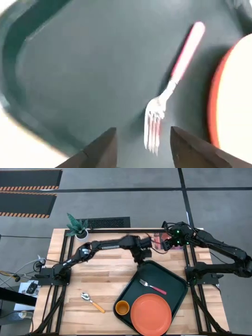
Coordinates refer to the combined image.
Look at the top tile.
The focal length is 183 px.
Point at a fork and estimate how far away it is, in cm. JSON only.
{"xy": [171, 89], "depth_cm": 23.5}
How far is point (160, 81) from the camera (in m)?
0.23
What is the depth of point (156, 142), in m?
0.23
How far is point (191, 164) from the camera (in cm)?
7.8
